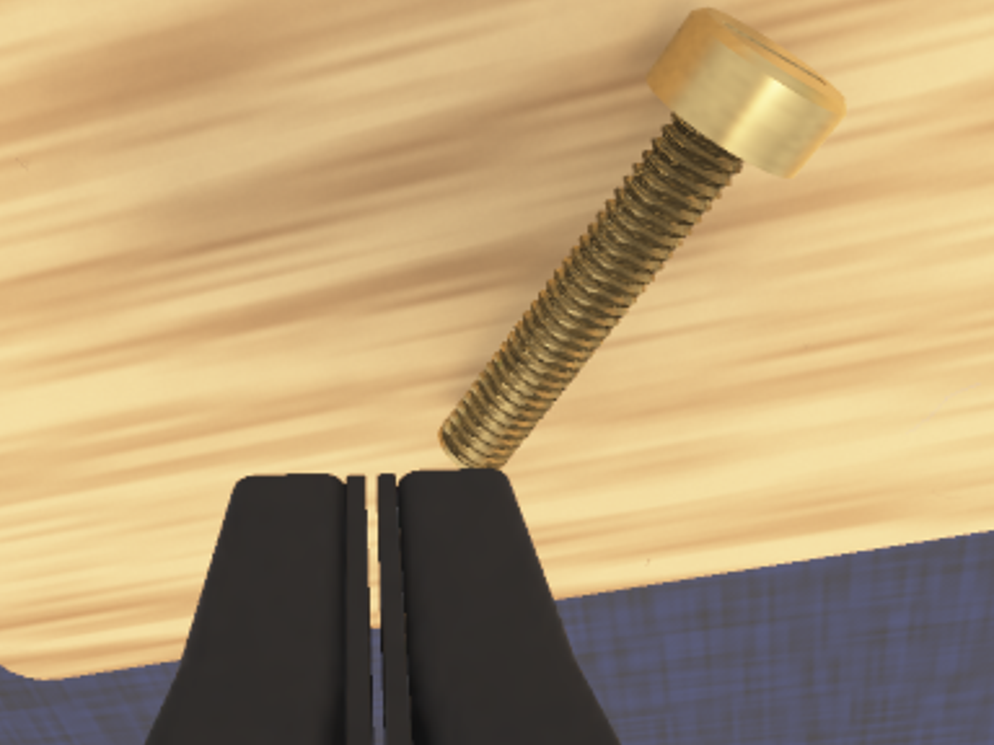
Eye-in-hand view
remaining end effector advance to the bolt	6.0 cm.
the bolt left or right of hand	Right.
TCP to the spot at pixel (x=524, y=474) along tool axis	7.7 cm.
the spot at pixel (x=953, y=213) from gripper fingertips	11.4 cm.
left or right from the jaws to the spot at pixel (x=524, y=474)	Right.
